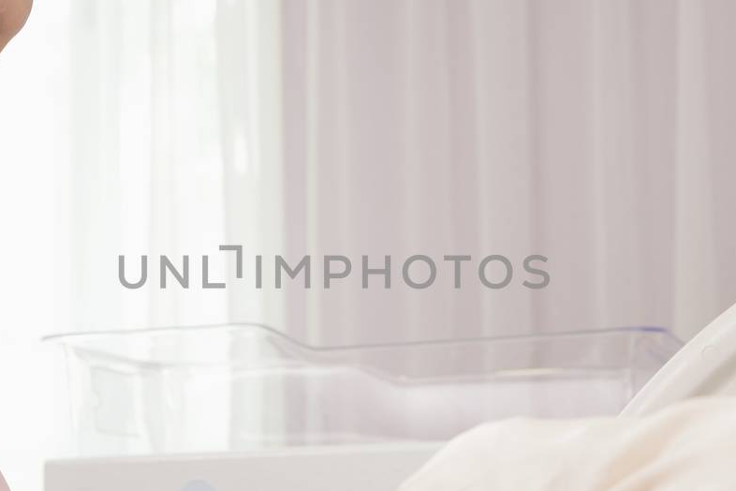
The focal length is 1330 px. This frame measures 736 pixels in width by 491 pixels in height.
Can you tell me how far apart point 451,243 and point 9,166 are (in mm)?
933

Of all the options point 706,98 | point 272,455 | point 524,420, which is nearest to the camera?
point 524,420

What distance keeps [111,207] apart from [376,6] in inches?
26.5

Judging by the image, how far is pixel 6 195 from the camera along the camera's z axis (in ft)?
8.97

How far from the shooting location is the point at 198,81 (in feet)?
8.81

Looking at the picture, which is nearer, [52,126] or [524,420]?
[524,420]

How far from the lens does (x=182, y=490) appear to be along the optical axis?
1.54m

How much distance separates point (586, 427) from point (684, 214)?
6.34ft

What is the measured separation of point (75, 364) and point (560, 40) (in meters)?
1.25

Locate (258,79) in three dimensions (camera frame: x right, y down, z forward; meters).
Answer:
(-0.22, -0.33, 2.67)

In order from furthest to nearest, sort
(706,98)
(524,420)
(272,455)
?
(706,98), (272,455), (524,420)

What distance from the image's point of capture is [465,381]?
1.74 metres

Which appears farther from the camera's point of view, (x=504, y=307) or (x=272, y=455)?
(x=504, y=307)

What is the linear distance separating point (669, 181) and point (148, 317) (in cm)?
106

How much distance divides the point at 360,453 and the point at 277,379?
0.31 meters

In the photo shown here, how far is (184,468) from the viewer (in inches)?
60.6

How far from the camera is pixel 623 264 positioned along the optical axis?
2.55m

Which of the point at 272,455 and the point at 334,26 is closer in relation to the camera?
the point at 272,455

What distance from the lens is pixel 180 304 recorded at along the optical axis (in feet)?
8.74

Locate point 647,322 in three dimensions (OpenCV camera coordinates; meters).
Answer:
(0.53, 0.15, 2.53)

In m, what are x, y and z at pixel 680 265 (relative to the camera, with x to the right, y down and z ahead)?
(0.58, 0.04, 2.48)

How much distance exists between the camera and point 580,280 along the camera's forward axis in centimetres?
258

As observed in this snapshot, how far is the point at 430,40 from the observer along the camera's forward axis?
2.62 m
